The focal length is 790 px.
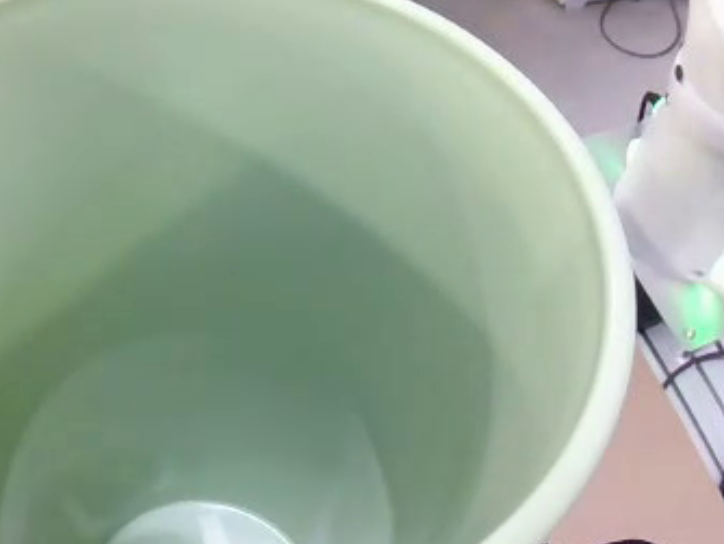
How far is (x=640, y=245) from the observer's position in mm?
665

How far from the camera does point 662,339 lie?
2.067 feet

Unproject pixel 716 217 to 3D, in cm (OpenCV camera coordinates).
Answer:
(28.9, -4.0, 59.6)

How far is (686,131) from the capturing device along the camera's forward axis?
56.2cm

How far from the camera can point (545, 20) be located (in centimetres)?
208.4

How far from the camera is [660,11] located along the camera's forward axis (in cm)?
211.9

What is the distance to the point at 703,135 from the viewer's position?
0.55 metres

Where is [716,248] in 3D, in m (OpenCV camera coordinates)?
(0.299, -0.016, 0.618)

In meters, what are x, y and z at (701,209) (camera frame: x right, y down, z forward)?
(0.277, -0.047, 0.600)

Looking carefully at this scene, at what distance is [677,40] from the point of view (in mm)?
2050

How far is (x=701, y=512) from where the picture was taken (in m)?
0.40

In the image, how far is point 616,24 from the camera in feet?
6.82
